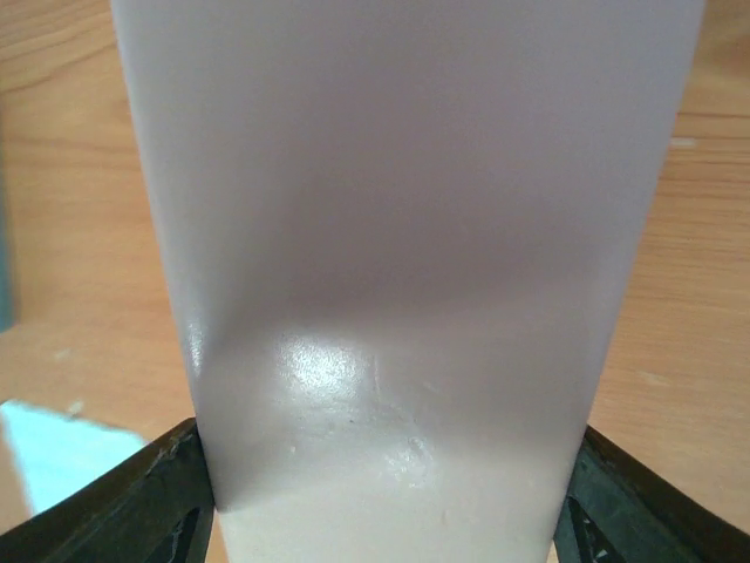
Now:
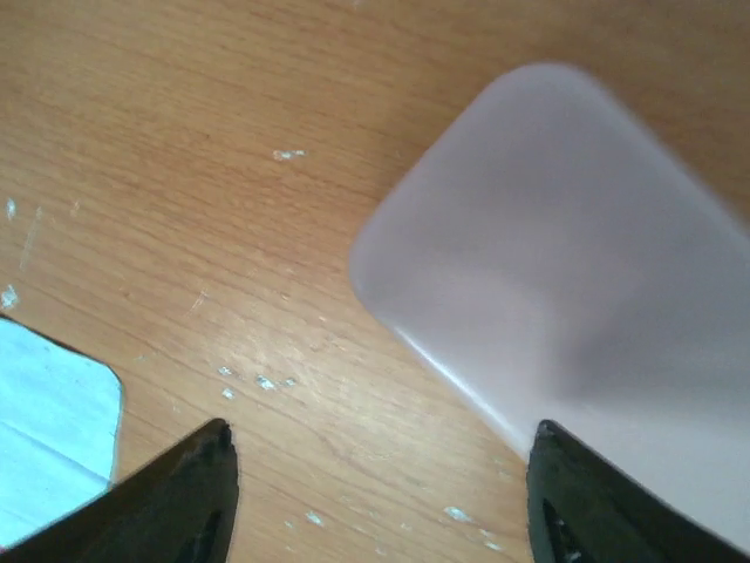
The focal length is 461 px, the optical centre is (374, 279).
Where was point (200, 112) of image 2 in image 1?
[131, 274]
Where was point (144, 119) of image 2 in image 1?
[108, 286]
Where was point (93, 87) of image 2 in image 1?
[82, 276]
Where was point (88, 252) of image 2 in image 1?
[107, 366]
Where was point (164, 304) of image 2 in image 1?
[151, 385]
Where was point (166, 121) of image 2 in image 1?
[118, 284]
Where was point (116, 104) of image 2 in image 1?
[94, 282]
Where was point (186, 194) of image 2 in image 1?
[140, 319]
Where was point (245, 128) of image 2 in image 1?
[153, 277]
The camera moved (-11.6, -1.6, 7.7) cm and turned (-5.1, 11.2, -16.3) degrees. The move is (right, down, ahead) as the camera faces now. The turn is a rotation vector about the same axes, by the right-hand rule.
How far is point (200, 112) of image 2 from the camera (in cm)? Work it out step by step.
Same point in image 1: (131, 274)
Lens distortion: small
Corrected for the turn = (131, 274) rotated by (5.1, -11.2, 16.3) degrees = (18, 137)
Shift in x = 18 − 200 = -182 px
Pixels from centre = 18 − 374 = -356 px
Depth = (focal length × move right − pixels from centre × move ahead) ÷ shift = (461 × (-11.6) − (-356) × 7.7) ÷ (-182) = (-5347.6 − (-2741.2)) ÷ (-182) = -2606.4 ÷ (-182) = 14.3 cm
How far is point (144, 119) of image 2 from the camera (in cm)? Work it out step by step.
Same point in image 1: (108, 286)
Lens distortion: small
Corrected for the turn = (108, 286) rotated by (5.1, -11.2, 16.3) degrees = (-15, 142)
Shift in x = -15 − 144 = -159 px
Pixels from centre = -15 − 374 = -389 px
Depth = (focal length × move right − pixels from centre × move ahead) ÷ shift = (461 × (-11.6) − (-389) × 7.7) ÷ (-159) = (-5347.6 − (-2995.3)) ÷ (-159) = -2352.3 ÷ (-159) = 14.8 cm
